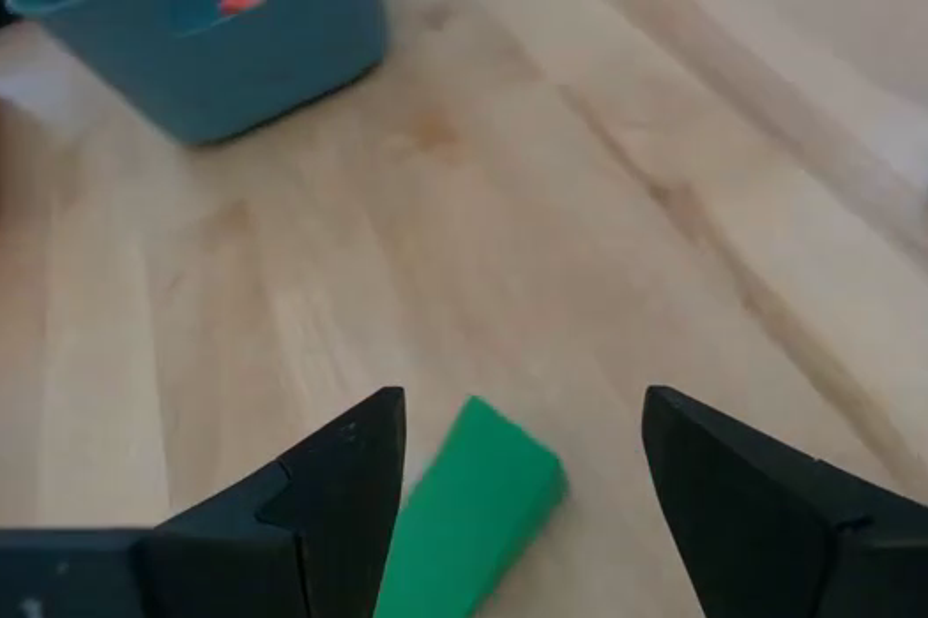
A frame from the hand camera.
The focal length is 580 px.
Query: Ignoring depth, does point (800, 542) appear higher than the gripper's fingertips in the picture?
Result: no
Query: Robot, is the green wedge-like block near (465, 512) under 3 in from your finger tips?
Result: yes
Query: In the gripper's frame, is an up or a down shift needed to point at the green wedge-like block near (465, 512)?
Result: down
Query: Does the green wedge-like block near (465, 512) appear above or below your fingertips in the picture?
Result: below
